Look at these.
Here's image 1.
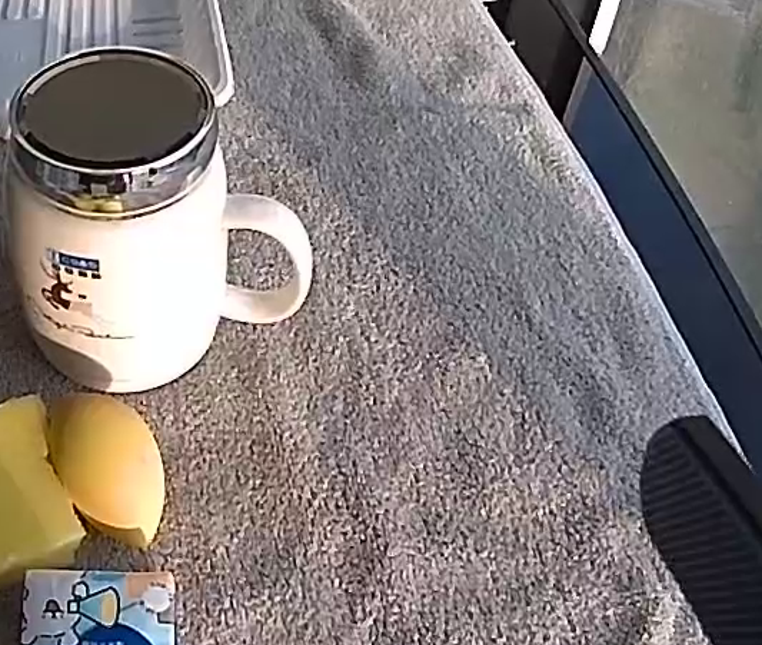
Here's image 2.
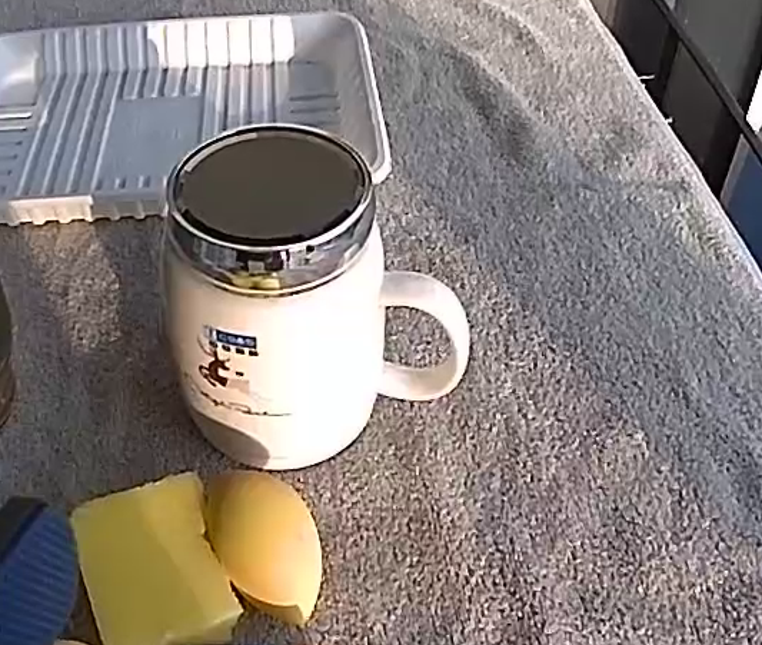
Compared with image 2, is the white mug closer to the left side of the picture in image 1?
Yes
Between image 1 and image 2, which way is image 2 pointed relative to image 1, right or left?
Left
